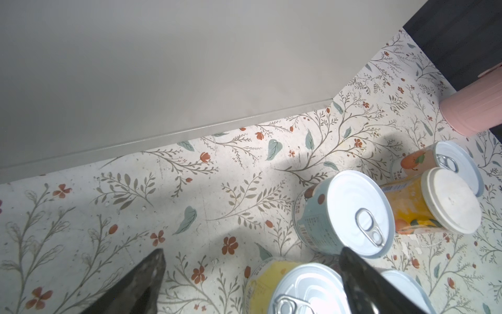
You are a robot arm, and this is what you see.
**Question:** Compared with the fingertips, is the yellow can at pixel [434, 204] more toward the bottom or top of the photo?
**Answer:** top

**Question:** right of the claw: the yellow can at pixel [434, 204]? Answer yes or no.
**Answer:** yes

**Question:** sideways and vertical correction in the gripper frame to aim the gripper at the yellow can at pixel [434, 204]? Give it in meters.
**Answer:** right 0.185 meters, down 0.031 meters

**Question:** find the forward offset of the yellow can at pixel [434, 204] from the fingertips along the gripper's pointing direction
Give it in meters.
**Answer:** 0.073 meters

